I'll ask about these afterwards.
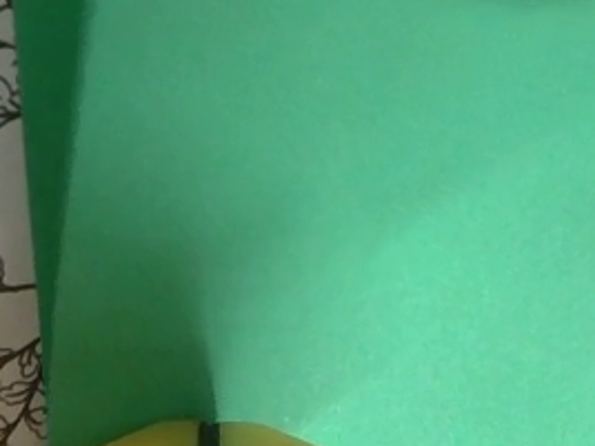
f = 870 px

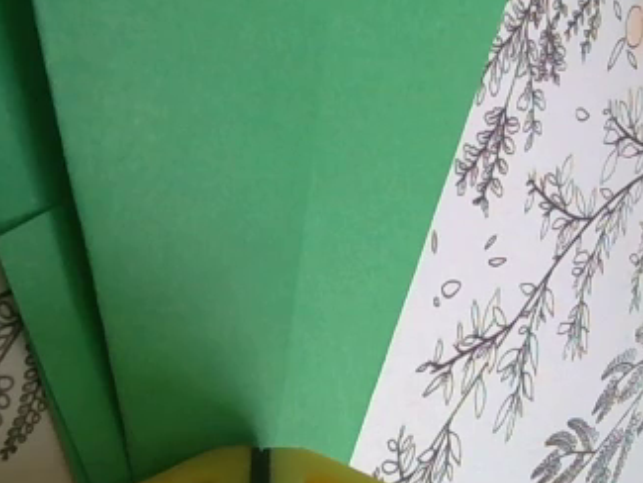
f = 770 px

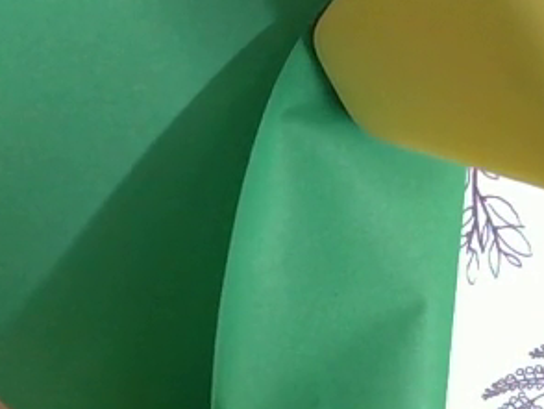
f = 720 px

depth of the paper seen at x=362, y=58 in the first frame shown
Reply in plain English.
8.8 cm.
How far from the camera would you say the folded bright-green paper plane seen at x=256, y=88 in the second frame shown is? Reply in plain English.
About 8.4 cm.
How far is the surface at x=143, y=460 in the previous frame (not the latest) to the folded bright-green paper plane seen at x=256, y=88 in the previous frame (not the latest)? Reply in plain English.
Approximately 4.2 cm.
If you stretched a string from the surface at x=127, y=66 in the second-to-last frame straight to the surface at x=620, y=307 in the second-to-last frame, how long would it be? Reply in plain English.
About 14.1 cm.
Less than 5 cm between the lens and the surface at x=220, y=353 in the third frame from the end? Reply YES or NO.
NO
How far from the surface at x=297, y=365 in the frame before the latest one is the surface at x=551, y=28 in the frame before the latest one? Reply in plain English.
Approximately 7.9 cm.
